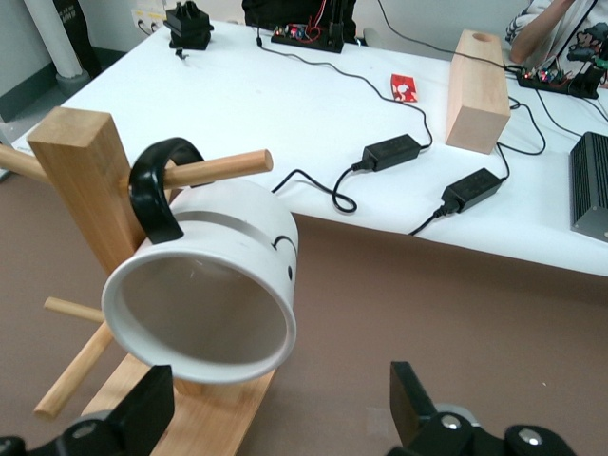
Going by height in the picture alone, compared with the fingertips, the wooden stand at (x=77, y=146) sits higher.
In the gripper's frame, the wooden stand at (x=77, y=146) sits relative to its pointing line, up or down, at 10 cm up.
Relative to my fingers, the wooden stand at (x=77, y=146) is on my left.
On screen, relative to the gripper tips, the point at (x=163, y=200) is higher.
